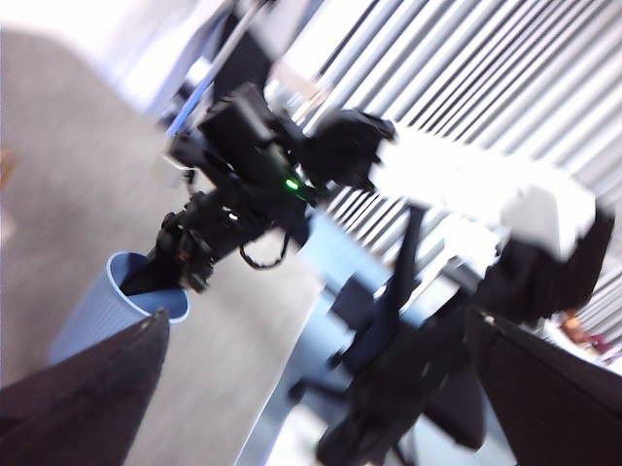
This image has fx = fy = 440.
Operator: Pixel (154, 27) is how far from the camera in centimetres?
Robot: 144 cm, roughly.
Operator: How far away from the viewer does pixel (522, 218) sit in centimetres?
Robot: It's 45 cm away.
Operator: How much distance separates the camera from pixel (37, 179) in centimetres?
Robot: The depth is 63 cm.
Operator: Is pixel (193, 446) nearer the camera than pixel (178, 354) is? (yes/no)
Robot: Yes
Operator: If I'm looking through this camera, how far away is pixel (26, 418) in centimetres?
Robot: It's 8 cm away.
